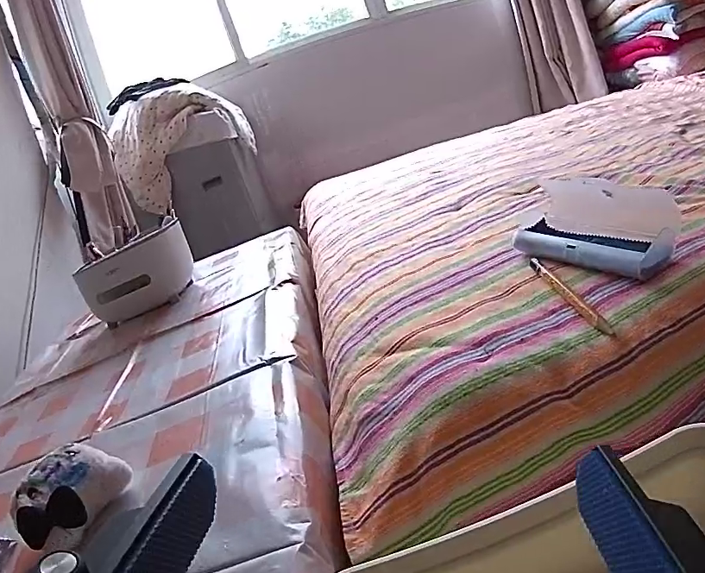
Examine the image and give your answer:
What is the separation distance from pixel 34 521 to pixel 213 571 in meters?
0.14

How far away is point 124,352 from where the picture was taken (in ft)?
2.29

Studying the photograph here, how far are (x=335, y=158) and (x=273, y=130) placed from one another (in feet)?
1.18

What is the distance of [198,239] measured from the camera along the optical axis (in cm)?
220.2

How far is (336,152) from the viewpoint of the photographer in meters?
2.74

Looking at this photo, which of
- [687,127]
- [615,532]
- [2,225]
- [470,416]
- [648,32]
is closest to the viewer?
[615,532]

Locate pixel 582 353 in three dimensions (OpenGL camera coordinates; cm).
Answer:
(14.6, -4.2, -31.6)

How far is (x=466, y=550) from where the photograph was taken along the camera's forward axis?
0.20 m

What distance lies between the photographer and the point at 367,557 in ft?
0.89

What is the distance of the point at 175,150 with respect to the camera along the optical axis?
207.0 cm

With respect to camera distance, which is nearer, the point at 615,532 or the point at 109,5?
the point at 615,532

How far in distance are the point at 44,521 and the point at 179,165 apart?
6.588 ft

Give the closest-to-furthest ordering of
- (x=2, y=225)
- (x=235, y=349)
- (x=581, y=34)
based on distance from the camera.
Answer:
(x=235, y=349) < (x=2, y=225) < (x=581, y=34)

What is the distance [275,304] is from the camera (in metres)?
0.64

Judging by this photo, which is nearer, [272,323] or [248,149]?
[272,323]

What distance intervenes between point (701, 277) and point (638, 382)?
0.352ft

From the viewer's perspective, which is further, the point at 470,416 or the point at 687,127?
the point at 687,127

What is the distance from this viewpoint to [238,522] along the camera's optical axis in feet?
0.92

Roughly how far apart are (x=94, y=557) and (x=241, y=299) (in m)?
0.65

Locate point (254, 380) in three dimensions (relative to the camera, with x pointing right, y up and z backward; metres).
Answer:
(-0.087, -0.083, -0.461)

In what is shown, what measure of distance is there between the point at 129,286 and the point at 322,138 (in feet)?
6.71

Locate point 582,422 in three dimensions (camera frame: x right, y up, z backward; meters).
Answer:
(0.135, -0.080, -0.286)

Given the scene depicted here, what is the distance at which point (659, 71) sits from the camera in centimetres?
203.0
